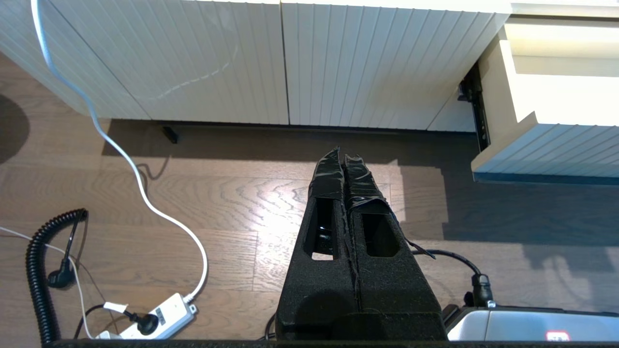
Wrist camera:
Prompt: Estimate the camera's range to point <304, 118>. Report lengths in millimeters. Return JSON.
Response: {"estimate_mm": 664}

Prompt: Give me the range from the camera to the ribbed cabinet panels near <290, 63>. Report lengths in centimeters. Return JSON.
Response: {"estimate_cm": 50.8}

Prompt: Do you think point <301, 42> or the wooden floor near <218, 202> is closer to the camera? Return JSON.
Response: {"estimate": "point <301, 42>"}

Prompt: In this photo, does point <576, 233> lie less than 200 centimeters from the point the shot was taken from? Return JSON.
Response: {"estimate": true}

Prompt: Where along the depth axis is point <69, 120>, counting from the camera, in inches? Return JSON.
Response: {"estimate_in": 32.2}

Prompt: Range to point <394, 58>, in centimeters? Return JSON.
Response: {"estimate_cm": 48.9}

